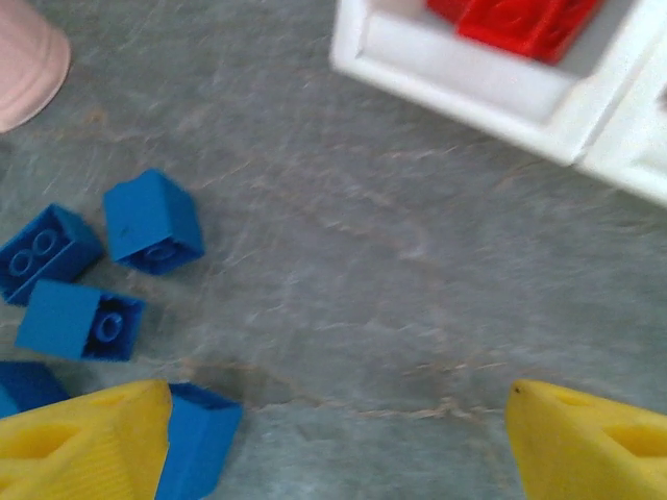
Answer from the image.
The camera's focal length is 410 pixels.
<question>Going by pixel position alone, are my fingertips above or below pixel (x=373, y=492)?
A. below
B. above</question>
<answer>B.</answer>
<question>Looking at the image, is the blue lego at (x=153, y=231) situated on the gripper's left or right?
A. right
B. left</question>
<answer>B.</answer>
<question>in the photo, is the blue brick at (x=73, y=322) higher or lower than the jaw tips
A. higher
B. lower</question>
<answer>A.</answer>
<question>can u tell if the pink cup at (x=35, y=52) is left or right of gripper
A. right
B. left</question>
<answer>B.</answer>
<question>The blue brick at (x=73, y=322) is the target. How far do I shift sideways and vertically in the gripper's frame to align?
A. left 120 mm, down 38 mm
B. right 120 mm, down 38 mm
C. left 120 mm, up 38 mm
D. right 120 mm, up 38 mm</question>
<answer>A.</answer>
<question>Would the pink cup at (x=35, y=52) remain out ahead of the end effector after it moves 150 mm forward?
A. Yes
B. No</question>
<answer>A.</answer>
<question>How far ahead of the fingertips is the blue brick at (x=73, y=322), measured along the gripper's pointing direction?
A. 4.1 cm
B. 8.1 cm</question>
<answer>B.</answer>
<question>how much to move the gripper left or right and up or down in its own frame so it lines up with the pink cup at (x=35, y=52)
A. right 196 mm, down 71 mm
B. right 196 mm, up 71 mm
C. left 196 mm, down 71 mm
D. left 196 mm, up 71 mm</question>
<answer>D.</answer>
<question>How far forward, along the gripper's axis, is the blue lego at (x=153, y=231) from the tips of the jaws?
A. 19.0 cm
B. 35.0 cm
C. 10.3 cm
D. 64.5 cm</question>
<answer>C.</answer>
